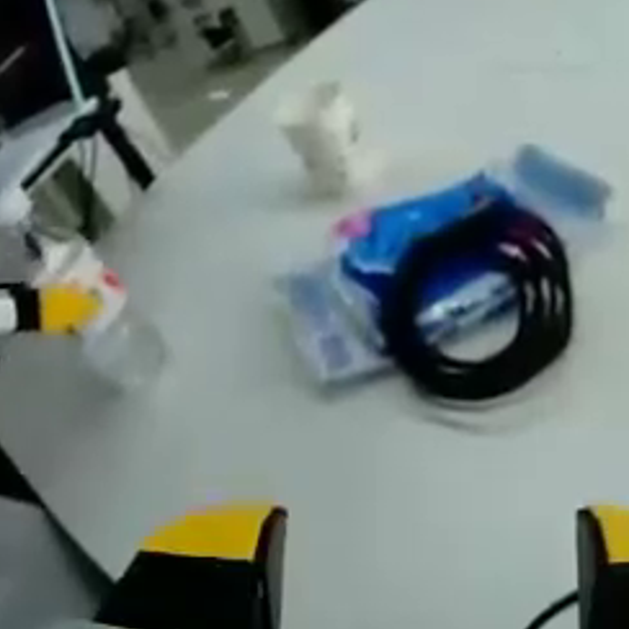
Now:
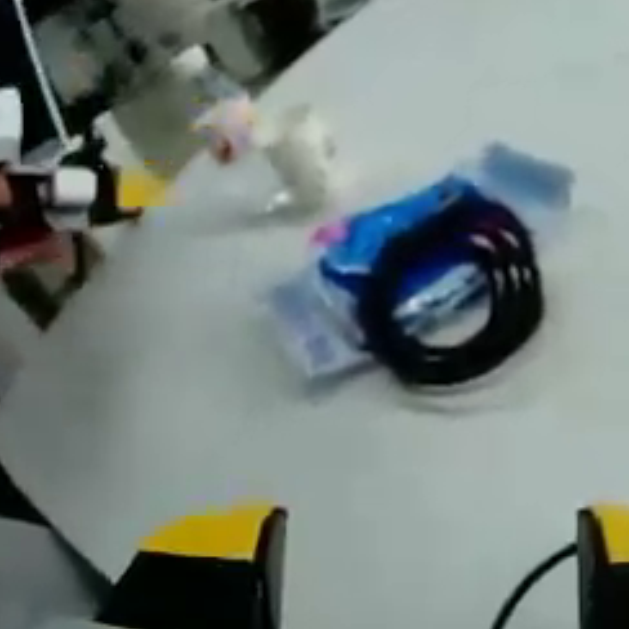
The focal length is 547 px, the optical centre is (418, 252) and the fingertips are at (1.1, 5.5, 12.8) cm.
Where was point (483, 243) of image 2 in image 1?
[514, 253]
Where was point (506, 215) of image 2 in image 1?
[539, 225]
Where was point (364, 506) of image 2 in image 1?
[374, 519]
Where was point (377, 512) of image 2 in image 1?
[387, 527]
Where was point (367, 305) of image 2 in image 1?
[389, 309]
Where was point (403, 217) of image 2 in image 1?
[430, 217]
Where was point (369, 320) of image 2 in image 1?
[390, 325]
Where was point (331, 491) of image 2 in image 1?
[340, 499]
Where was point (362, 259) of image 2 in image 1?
[385, 258]
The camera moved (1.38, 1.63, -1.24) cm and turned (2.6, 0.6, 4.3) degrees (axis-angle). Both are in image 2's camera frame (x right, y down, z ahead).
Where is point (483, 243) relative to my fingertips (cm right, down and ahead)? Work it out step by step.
In image 1: (514, 253)
Lens distortion: small
With the camera's turn undone = (514, 253) rotated by (-2.6, -0.6, -4.3) degrees = (509, 271)
Disparity in y = 271 − 243 = 28 px
Pixels from centre = 271 − 252 = 19 px
Depth = (focal length × move down − pixels from centre × move ahead) / disparity = (547 × 1.63 − 19 × (-1.24)) / 28 = (891.61 − (-23.56)) / 28 = 915.17 / 28 = 32.7 cm
Right of the camera = (x − centre x) × depth / focal length = (483 − 418) × 32.7 / 547 = 3.9 cm
Down from the camera = (y − centre y) × depth / focal length = (243 − 252) × 32.7 / 547 = -0.5 cm
Offset = (right, down, depth) − fingertips = (3.9, -0.5, 32.7) − (1.1, 5.5, 12.8) = (2.8, -6.0, 19.9) cm
Is that point where the fingertips would close? no
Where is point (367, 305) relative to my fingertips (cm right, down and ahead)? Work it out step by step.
In image 1: (389, 309)
Lens distortion: small
With the camera's turn undone = (389, 309) rotated by (-2.6, -0.6, -4.3) degrees = (388, 336)
Disparity in y = 336 − 305 = 31 px
Pixels from centre = 336 − 252 = 84 px
Depth = (focal length × move down − pixels from centre × move ahead) / disparity = (547 × 1.63 − 84 × (-1.24)) / 31 = (891.61 − (-104.16)) / 31 = 995.77 / 31 = 32.1 cm
Right of the camera = (x − centre x) × depth / focal length = (367 − 418) × 32.1 / 547 = -3.0 cm
Down from the camera = (y − centre y) × depth / focal length = (305 − 252) × 32.1 / 547 = 3.1 cm
Offset = (right, down, depth) − fingertips = (-3.0, 3.1, 32.1) − (1.1, 5.5, 12.8) = (-4.1, -2.4, 19.3) cm
Is that point where the fingertips would close? no
